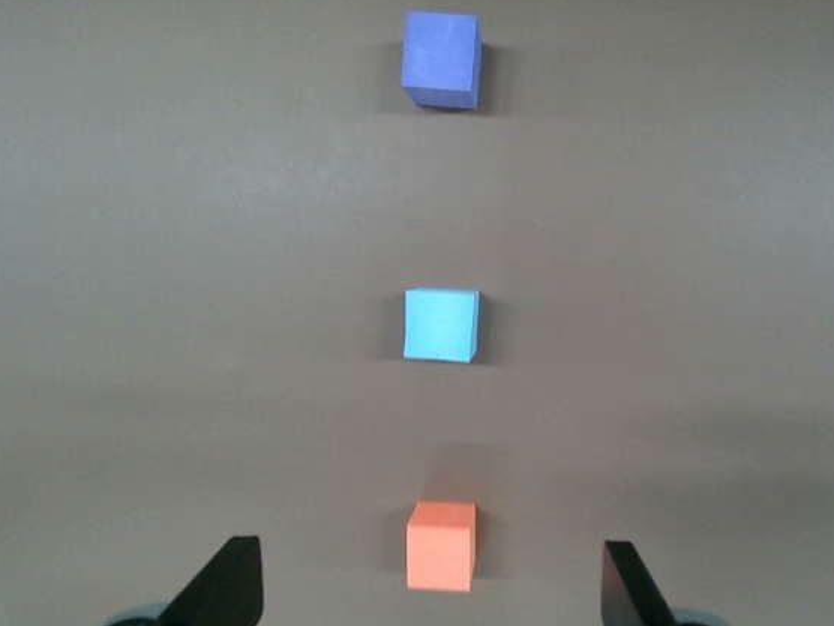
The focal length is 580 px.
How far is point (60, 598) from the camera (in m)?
0.650
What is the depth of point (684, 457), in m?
0.575
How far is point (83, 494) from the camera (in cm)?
63.1
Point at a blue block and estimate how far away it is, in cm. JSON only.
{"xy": [440, 45], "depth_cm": 48.4}
